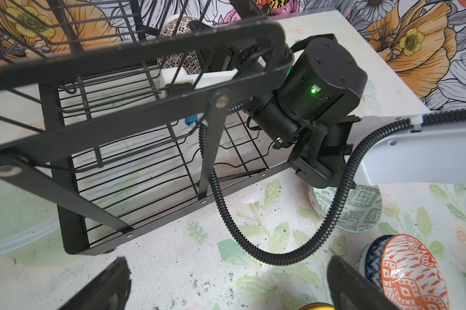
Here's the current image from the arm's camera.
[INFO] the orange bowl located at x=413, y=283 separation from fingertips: 14 inches
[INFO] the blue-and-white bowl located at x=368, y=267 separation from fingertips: 11 inches
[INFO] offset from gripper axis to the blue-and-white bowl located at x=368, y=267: right 8 inches, then down 6 inches
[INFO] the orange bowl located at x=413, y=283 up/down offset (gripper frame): down 8 inches
